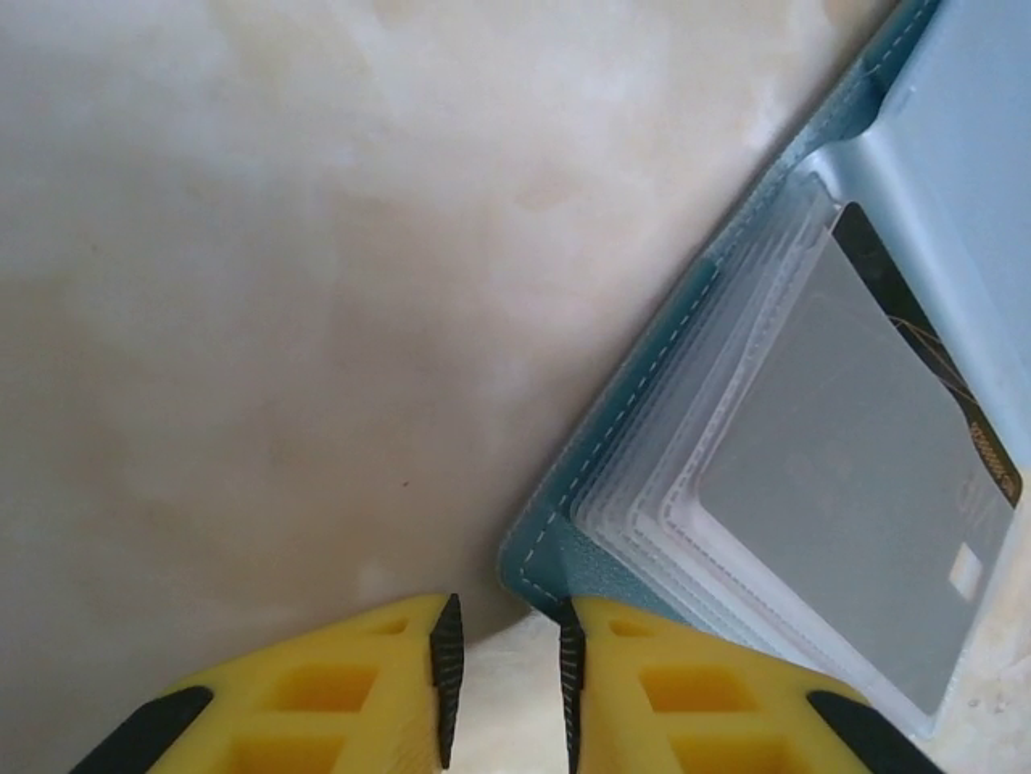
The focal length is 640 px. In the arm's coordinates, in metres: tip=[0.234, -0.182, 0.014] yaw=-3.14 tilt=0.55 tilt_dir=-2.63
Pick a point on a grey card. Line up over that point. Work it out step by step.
Grey card: pixel (838, 468)
Going straight down, the gripper lands at: (500, 613)
Error right in the image ≈ 0.050 m
Error up in the image ≈ 0.022 m
Image right, in the arm's axes = (cos(yaw), sin(yaw)) = (cos(-3.14), sin(-3.14)) = (-1.000, -0.002)
Image up, in the arm's axes = (-sin(yaw), cos(yaw)) = (0.002, -1.000)
Move = error right × image right + error up × image up = 0.050 × (-1.000, -0.002) + 0.022 × (0.002, -1.000) = (-0.050, -0.022) m
Goal = tip + move = (0.234, -0.182) + (-0.050, -0.022) = (0.184, -0.204) m
Distance to move = √((-0.050)² + (-0.022)²) = 0.055 m
Lined up already (within 0.02 m)? 0.055 ≥ 0.02, so no
